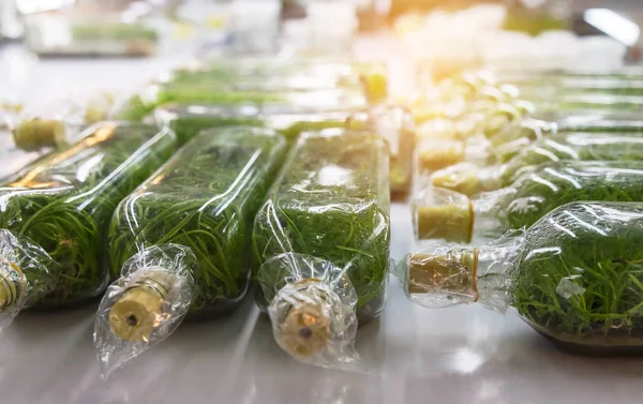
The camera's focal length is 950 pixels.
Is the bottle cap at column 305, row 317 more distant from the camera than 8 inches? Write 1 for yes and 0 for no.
1
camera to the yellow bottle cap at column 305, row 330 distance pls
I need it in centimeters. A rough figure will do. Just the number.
48
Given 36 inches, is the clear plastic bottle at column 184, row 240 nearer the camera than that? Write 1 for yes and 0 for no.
1
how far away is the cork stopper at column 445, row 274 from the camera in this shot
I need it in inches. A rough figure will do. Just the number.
21
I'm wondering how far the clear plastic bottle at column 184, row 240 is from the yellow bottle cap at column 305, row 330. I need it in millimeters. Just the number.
95
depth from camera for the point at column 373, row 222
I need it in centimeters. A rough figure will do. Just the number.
53
